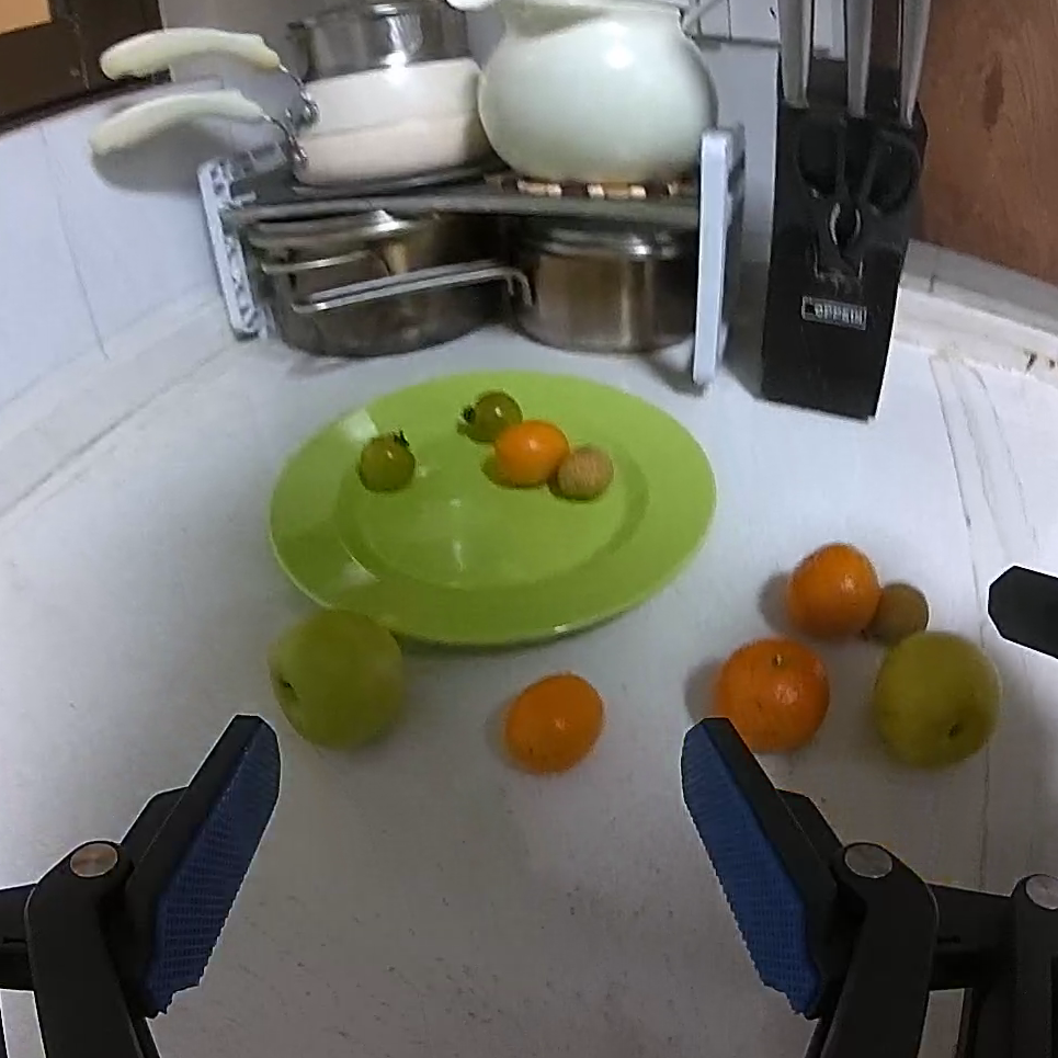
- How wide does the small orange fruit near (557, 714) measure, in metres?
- 0.036 m
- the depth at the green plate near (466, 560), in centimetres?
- 31.0 cm
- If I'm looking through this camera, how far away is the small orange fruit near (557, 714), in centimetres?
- 21.7 cm
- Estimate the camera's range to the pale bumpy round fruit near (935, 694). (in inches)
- 7.3 in
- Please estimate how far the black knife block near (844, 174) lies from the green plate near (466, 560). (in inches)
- 11.6 in
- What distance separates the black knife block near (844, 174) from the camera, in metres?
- 0.289 m
